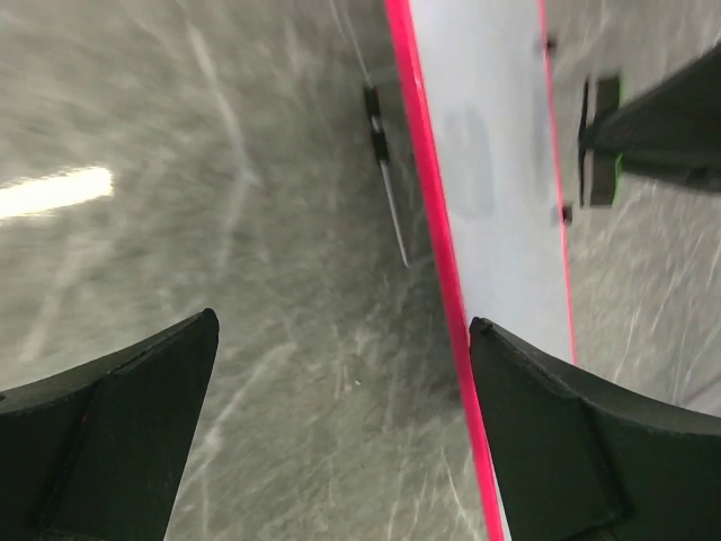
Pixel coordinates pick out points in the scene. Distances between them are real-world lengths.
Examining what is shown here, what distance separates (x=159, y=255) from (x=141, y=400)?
210mm

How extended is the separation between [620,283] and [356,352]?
0.34m

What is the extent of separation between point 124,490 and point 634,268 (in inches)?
22.33

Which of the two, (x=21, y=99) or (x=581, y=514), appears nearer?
(x=581, y=514)

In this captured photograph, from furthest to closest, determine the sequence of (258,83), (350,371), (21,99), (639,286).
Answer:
1. (639,286)
2. (350,371)
3. (258,83)
4. (21,99)

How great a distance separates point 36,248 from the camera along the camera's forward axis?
258 mm

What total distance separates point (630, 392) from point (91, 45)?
0.31 metres

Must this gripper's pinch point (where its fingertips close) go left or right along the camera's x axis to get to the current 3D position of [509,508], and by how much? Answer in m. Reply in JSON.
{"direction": "right", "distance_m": 0.044}

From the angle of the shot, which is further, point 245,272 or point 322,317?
point 322,317

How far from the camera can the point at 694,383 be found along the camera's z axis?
0.62 m

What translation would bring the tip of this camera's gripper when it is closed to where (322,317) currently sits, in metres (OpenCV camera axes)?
(-0.023, 0.017, 0.198)

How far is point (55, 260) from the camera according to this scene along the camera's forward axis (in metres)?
0.26

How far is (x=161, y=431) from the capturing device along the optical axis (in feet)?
0.36

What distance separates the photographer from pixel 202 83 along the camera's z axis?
0.28 metres

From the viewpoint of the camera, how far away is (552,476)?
0.282 ft

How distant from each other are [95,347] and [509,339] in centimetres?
26.6

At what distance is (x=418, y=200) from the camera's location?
0.37 m

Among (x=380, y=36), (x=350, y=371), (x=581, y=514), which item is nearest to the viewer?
(x=581, y=514)

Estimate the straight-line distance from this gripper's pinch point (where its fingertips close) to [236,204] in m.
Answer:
0.18

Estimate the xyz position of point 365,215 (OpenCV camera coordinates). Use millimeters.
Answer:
(5, -45, 349)

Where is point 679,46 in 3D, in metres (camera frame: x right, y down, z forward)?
(0.354, -0.250, 0.482)

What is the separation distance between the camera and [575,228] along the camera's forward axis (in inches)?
18.00

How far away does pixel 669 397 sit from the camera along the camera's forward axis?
23.61 inches

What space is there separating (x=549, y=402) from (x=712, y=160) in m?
0.20

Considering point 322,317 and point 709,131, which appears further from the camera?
point 322,317

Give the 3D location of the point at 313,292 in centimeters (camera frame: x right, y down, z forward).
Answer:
(-3.5, 1.5, 34.1)

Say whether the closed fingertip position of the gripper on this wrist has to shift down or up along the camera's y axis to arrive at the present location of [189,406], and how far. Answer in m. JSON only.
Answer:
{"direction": "down", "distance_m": 0.021}
